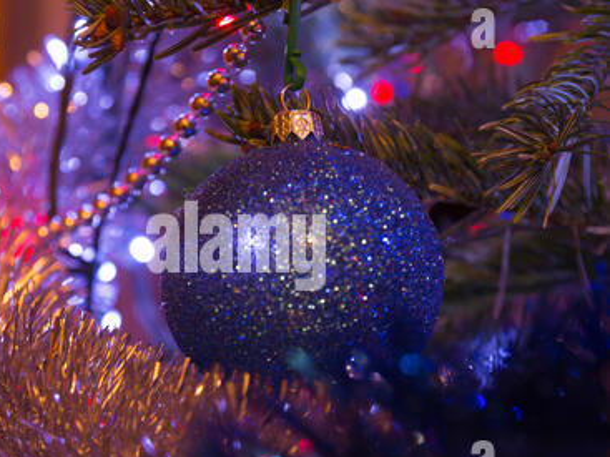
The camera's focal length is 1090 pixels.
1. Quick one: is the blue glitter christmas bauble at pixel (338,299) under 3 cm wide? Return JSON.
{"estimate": false}
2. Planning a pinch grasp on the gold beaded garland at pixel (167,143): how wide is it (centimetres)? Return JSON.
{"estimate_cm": 0.7}
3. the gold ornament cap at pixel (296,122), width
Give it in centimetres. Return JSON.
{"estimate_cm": 1.3}
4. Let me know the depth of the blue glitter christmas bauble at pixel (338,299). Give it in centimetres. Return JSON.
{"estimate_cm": 25.6}
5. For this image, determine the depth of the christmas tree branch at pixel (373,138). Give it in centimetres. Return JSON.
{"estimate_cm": 31.6}
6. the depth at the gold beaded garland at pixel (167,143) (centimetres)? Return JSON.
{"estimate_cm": 33.8}
